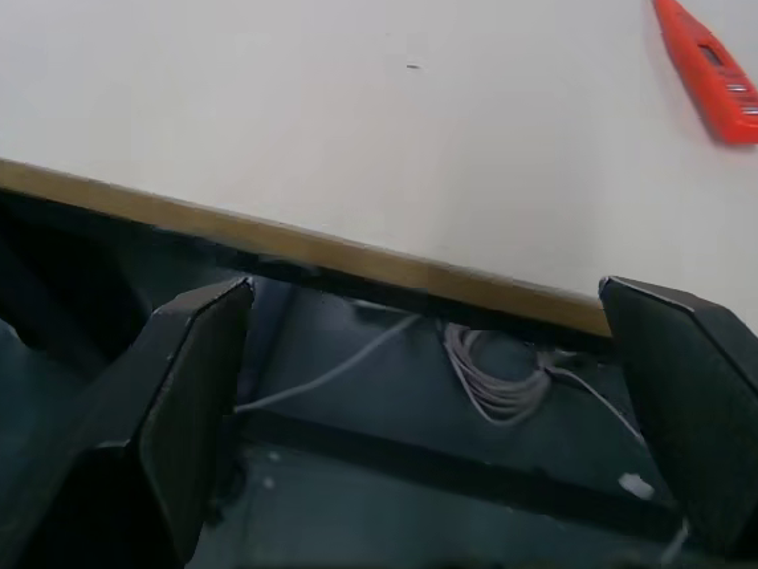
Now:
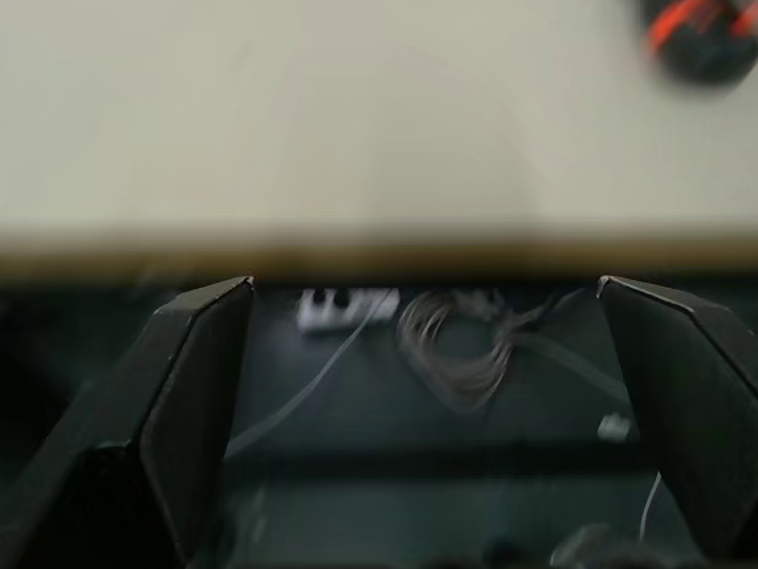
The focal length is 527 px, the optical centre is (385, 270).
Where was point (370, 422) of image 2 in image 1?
[396, 413]
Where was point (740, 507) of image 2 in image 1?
on the gripper
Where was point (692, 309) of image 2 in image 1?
on the gripper
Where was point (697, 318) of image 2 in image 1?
on the gripper
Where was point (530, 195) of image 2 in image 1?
[675, 257]
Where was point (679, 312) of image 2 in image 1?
on the gripper
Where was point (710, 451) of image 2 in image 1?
on the gripper
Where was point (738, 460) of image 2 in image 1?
on the gripper
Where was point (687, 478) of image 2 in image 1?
on the gripper
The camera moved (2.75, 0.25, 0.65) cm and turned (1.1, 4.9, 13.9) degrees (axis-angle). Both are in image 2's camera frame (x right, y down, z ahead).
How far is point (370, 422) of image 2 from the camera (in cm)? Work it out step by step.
In image 1: (396, 413)
Lens distortion: small
Corrected for the turn = (396, 413) rotated by (-1.1, -4.9, -13.9) degrees = (387, 422)
Parallax in x = 387 − 370 = 17 px
Pixels from centre = 387 − 385 = 2 px
Depth = (focal length × move right − pixels from centre × move ahead) ÷ parallax = (527 × 2.75 − 2 × 0.65) ÷ 17 = (1449.25 − 1.3) ÷ 17 = 1447.95 ÷ 17 = 85.2 cm
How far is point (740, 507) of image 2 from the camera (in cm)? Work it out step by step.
In image 1: it moves with the camera, so can't triangulate
Depth ≈ 6.6 cm
